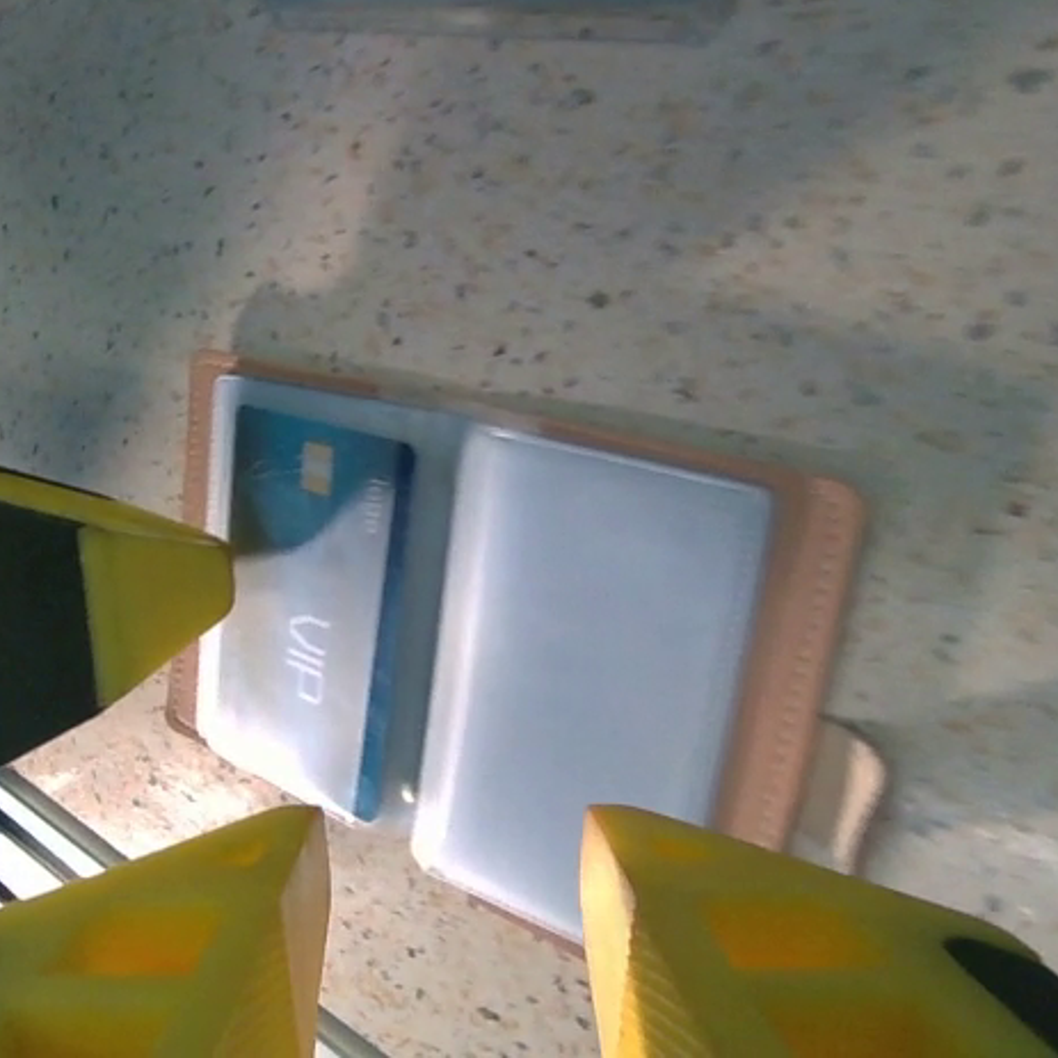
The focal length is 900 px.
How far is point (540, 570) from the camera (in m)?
0.169
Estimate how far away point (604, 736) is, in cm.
16.6
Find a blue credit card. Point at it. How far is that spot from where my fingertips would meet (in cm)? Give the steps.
Where the fingertips would meet: at (453, 851), depth ≈ 9.3 cm
Blue credit card: at (323, 492), depth ≈ 19.6 cm
Ahead = object depth − fingertip depth = 19.6 − 9.3 = 10.3 cm
Right of the fingertips ≈ -2.7 cm
Down from the fingertips ≈ -4.0 cm
Total distance = √(ahead² + right² + down²) = √(10.3² + (-2.7)² + (-4.0)²) = 11.4 cm
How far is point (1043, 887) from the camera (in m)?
0.136
